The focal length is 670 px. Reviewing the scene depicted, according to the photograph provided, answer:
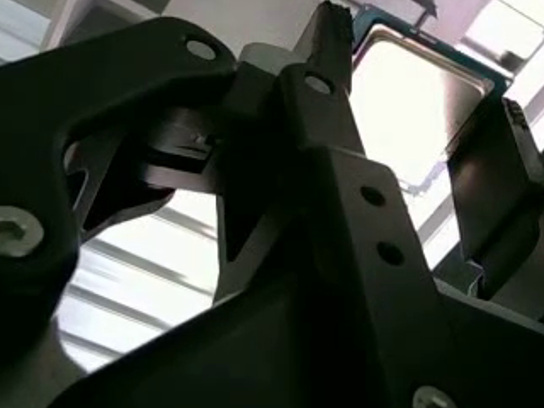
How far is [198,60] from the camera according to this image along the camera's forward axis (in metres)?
0.107

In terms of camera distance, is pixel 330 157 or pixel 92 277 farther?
pixel 92 277

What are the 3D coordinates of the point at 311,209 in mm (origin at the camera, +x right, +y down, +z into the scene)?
(5, 1, 87)

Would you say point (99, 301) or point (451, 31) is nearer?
point (451, 31)

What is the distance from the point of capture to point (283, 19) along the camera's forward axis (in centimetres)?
26.9

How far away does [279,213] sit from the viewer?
0.097 m

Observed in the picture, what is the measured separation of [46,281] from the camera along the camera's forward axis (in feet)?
0.226

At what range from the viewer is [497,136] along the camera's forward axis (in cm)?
13.8

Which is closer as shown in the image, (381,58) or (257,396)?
(257,396)

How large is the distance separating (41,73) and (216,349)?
45mm

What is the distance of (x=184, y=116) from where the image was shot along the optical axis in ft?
0.355

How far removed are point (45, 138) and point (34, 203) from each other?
1.1 cm

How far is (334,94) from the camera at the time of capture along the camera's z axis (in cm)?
11.1

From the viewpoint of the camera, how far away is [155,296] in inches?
15.56

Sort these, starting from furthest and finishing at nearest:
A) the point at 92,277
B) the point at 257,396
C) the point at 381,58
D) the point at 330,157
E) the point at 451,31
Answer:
the point at 92,277
the point at 451,31
the point at 381,58
the point at 330,157
the point at 257,396

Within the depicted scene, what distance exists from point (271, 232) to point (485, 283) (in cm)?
4.9

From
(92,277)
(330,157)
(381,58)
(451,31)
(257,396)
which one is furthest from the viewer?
(92,277)

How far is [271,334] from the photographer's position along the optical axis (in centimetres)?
7.5

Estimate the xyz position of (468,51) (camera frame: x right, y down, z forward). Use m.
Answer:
(0.084, -0.065, 0.276)

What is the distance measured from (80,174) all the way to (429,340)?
0.054 meters

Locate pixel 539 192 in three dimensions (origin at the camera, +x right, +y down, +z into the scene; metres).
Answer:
(0.050, -0.002, 0.121)

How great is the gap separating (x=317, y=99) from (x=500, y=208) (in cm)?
4.7

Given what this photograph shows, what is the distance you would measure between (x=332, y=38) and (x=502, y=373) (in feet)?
0.239
